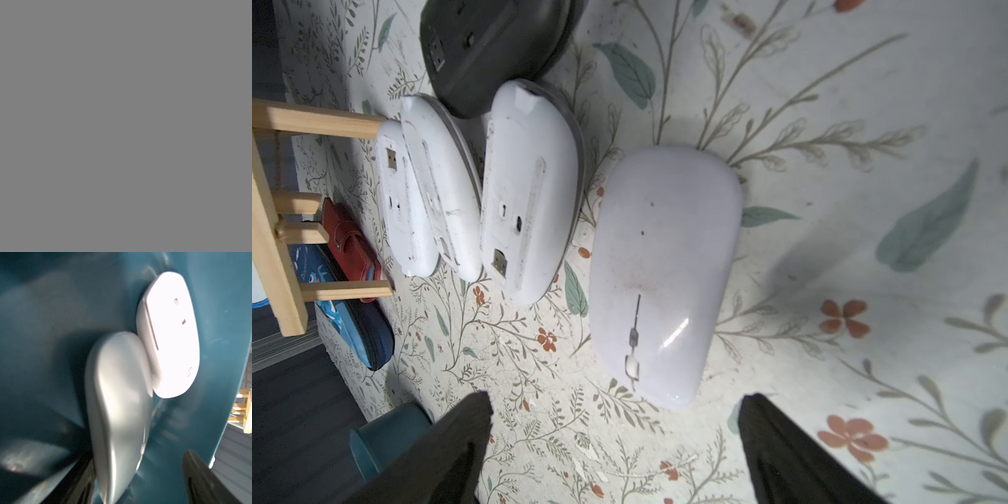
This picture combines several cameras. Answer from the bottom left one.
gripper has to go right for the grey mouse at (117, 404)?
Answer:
No
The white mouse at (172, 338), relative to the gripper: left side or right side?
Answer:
Right
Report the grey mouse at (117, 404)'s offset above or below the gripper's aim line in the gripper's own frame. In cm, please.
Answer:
Up 4.2 centimeters
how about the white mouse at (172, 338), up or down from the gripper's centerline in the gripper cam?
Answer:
Up
